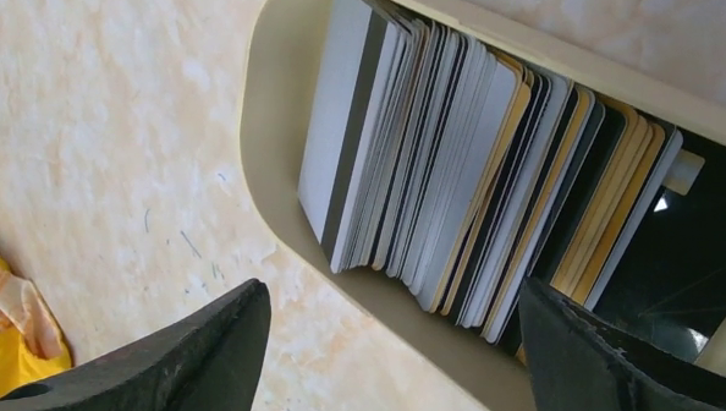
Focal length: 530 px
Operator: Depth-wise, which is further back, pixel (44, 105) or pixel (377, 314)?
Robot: pixel (44, 105)
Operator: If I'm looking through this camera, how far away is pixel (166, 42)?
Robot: 310 millimetres
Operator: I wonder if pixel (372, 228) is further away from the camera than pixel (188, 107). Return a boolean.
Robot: false
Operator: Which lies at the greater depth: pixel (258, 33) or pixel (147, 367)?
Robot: pixel (258, 33)
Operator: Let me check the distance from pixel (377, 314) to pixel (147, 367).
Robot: 101 millimetres
